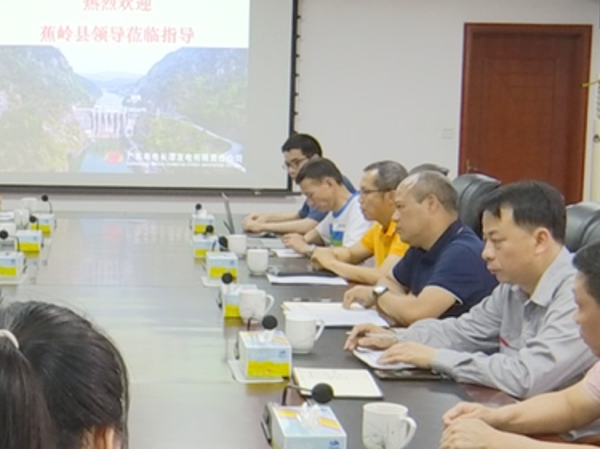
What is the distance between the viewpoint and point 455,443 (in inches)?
86.4

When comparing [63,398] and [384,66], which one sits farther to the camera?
[384,66]

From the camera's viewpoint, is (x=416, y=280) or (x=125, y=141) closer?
(x=416, y=280)

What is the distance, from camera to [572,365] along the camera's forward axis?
287 centimetres

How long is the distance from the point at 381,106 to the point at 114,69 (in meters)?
2.03

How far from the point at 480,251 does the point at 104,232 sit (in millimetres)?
2546

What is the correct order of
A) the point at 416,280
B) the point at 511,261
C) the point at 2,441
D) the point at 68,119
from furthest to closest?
1. the point at 68,119
2. the point at 416,280
3. the point at 511,261
4. the point at 2,441

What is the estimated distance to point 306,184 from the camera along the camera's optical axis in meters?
6.03

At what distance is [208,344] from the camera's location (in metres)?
3.22

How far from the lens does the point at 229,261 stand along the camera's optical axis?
4.50m

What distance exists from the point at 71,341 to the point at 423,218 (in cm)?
302

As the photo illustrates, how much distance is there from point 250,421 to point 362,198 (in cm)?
271

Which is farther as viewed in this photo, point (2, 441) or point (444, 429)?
point (444, 429)

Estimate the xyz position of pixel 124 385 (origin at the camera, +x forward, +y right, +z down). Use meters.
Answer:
(1.16, -0.17, 0.16)

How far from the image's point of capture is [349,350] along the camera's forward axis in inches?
122

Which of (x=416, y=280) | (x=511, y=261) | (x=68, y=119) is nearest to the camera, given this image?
(x=511, y=261)

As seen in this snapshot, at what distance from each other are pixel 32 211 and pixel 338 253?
2.00m

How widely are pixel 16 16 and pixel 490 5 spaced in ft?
11.5

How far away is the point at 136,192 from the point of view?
8998 mm

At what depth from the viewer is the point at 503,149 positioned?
9.42 metres

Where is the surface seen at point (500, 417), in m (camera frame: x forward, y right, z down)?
(2.47, 0.39, 0.39)

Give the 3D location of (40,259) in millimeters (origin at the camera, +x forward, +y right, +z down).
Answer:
(4850, -1072, 144)

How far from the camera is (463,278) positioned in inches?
158
